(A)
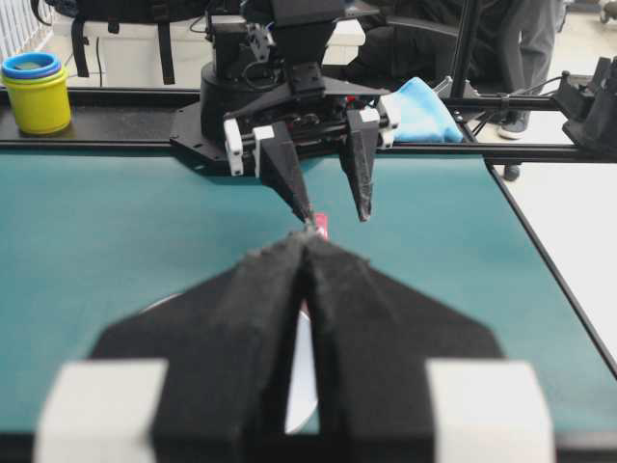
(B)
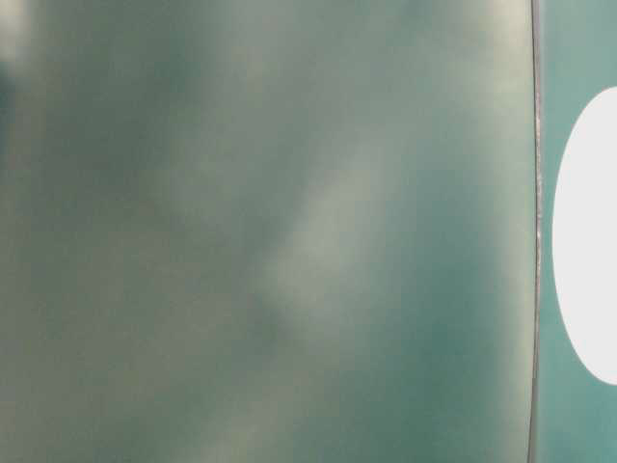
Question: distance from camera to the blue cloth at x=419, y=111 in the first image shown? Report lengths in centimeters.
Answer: 75.1 centimeters.

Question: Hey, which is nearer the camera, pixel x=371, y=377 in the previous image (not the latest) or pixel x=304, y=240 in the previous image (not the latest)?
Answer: Pixel x=371, y=377 in the previous image (not the latest).

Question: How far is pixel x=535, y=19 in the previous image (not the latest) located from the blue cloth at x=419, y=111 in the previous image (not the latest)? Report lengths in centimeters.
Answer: 102.0 centimeters.

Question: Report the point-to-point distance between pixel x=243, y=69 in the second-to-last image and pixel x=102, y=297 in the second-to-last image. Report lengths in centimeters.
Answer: 27.8 centimeters.

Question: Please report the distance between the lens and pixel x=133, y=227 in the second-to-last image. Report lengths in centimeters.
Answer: 57.3 centimeters.

